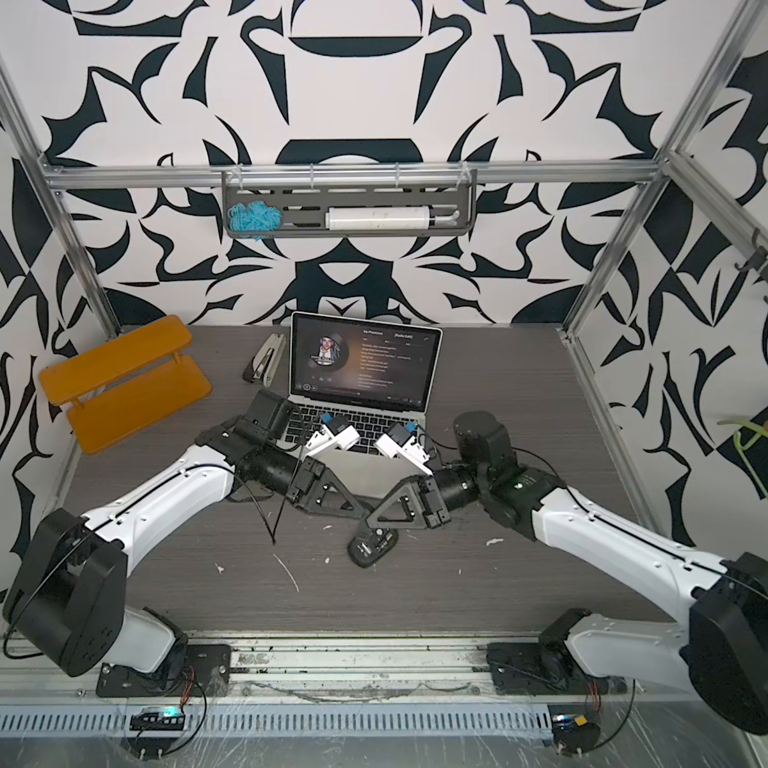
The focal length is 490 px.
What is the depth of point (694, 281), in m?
0.873
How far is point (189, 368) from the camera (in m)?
1.132
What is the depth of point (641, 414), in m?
1.018
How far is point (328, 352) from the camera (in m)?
1.006
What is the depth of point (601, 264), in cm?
110.5
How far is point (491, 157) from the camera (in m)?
0.937
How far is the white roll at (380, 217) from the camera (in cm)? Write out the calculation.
Physical size ≈ 20.4 cm
Edge pixels: (325, 217), (434, 217)
Apparent size = 434 − 325 = 109 px
Distance from the camera = focal length × physical size / apparent size = 490 × 20.4 / 109 = 91.7 cm
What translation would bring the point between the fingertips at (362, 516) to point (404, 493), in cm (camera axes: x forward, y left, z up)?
-1.2, -5.6, 3.5
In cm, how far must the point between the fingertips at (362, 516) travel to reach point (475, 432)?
19.1
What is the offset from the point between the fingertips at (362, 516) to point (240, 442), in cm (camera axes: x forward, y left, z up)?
-3.6, 16.2, 10.7
